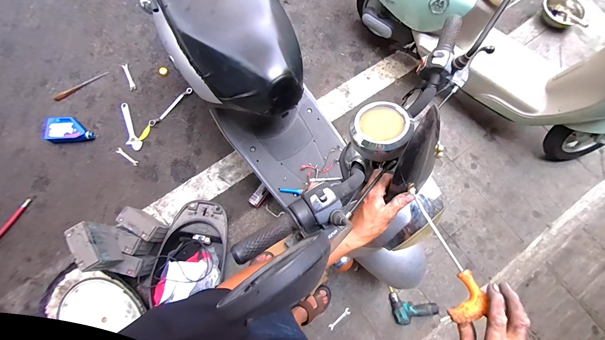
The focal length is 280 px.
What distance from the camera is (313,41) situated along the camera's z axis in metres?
1.716

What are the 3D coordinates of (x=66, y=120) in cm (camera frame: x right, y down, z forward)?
(-119.5, -24.9, 142.0)

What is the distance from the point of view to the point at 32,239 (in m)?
1.329

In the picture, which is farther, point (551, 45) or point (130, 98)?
point (551, 45)

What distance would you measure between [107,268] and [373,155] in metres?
1.188

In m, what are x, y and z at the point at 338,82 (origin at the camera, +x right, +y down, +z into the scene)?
(0.213, -0.513, 1.654)

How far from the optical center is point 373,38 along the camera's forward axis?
1.722 m

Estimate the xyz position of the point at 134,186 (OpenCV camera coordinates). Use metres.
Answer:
(-0.850, 0.082, 1.419)

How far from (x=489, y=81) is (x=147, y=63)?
182.9cm

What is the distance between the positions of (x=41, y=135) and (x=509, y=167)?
2475 mm

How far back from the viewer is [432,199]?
1.974 feet

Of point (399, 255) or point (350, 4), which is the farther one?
point (350, 4)

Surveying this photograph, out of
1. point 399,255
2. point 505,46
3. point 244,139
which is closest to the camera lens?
point 399,255

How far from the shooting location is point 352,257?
0.820 metres

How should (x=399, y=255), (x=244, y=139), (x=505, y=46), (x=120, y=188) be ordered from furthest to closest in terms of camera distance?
(x=505, y=46), (x=120, y=188), (x=244, y=139), (x=399, y=255)

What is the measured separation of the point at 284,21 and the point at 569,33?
1.919 metres

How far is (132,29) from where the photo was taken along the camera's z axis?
1634 mm

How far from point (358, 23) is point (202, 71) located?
1238 mm

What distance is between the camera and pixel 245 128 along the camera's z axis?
3.832 ft

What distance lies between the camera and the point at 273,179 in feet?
3.912

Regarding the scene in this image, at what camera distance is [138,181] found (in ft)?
4.685

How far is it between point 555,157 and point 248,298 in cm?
198.2
